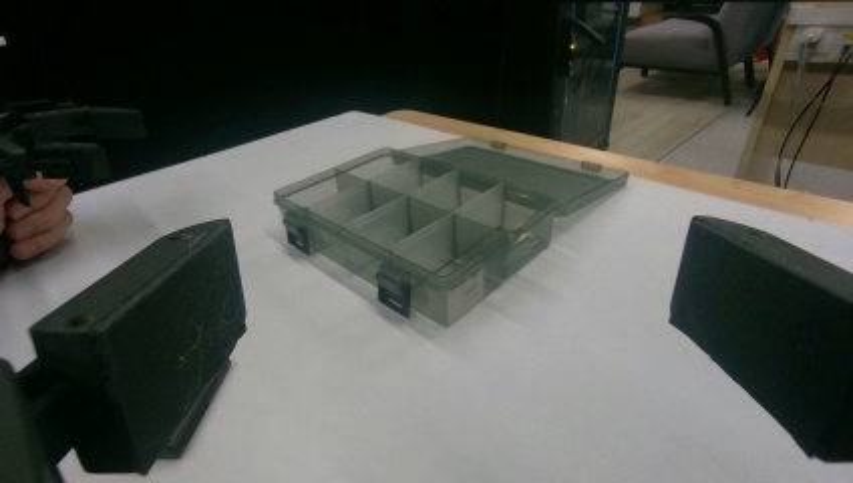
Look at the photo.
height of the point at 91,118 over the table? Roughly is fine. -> About 10cm.
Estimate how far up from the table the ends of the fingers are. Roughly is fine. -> About 13cm.
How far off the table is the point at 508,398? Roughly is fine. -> About 0cm.
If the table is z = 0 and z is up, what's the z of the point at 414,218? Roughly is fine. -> About 2cm.
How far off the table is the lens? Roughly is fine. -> About 19cm.
